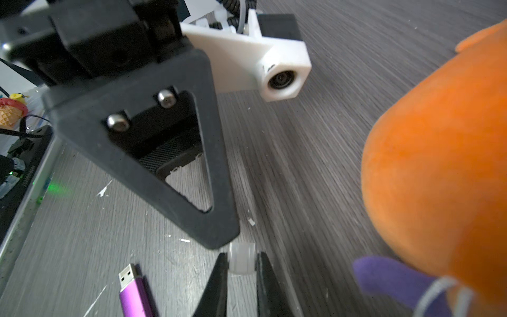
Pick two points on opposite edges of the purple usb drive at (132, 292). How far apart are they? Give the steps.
True span ≈ 1.9 cm
Edges: (119, 297), (144, 289)
Span in the image = sqrt((144 - 119)^2 + (297 - 289)^2) = 26 px
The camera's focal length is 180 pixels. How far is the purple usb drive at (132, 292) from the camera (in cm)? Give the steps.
Distance = focal length * true span / span in the image = 180 * 1.9 / 26 = 13.2 cm
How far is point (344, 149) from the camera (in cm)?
14.3
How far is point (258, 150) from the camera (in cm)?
16.6
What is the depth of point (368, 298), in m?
0.10
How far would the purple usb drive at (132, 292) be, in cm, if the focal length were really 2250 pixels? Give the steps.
Distance = focal length * true span / span in the image = 2250 * 1.9 / 26 = 164.4 cm
